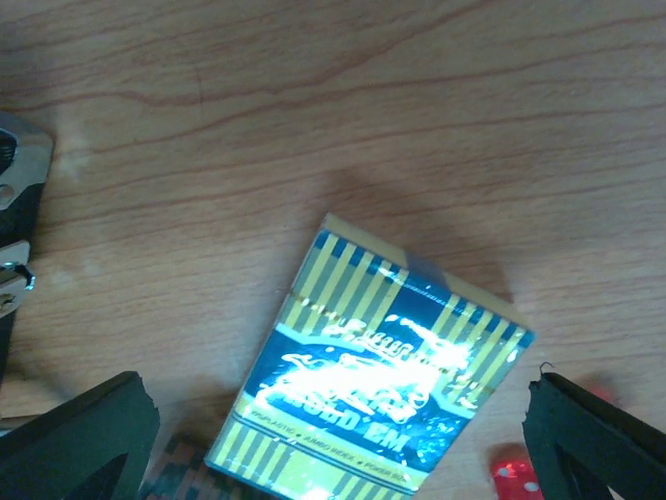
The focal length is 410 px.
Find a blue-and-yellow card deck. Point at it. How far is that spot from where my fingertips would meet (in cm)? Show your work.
Where the fingertips would meet: pixel (338, 394), depth ≈ 9.5 cm
Blue-and-yellow card deck: pixel (387, 351), depth ≈ 11.2 cm
Forward = object depth - fingertip depth = 11.2 - 9.5 = 1.7 cm
Right of the fingertips ≈ 1.4 cm
Down from the fingertips ≈ -0.6 cm
Total distance = √(forward² + right² + down²) = √(1.7² + 1.4² + (-0.6)²) = 2.3 cm
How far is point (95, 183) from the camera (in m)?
0.126
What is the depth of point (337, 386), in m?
0.117
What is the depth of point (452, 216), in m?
0.120
